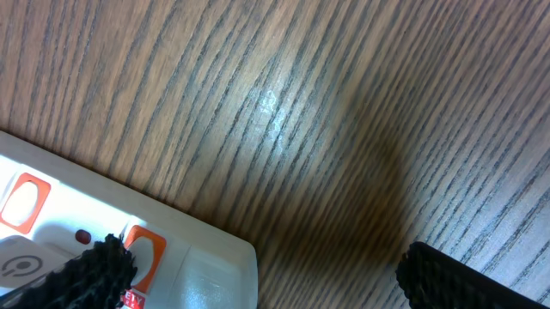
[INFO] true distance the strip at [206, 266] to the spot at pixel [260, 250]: 1.0 in.
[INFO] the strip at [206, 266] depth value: 3.9 in.
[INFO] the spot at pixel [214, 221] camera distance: 4.7 in.
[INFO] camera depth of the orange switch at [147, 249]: 4.1 in.
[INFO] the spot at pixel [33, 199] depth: 4.4 in.
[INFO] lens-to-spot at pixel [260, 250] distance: 4.6 in.
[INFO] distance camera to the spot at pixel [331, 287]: 4.4 in.
